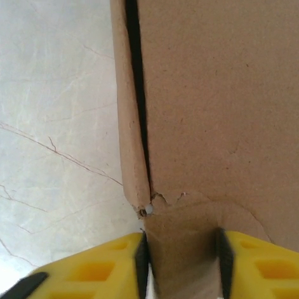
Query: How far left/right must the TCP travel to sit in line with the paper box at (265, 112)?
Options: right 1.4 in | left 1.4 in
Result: right 1.4 in
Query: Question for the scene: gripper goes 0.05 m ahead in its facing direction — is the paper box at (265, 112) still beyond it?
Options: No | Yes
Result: No
